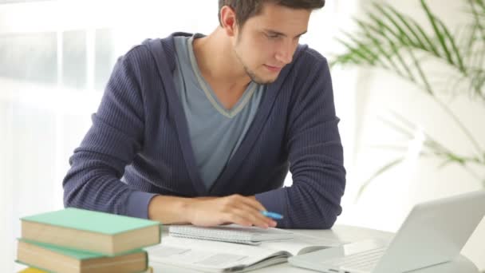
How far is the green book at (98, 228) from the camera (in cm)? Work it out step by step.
Endpoints: (20, 219), (160, 241)
Physical span ≈ 19.5 cm
Span in pixels = √((160 − 20)² + (241 − 219)²) = 142 px
Focal length ≈ 1250 px
Depth = focal length × physical span ÷ span in pixels = 1250 × 19.5 ÷ 142 = 171.7 cm
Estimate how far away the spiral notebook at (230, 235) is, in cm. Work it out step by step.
Endpoints: (167, 227), (293, 237)
Physical span ≈ 21.3 cm
Span in pixels = √((293 − 167)² + (237 − 227)²) = 126 px
Depth = focal length × physical span ÷ span in pixels = 1250 × 21.3 ÷ 126 = 211.3 cm
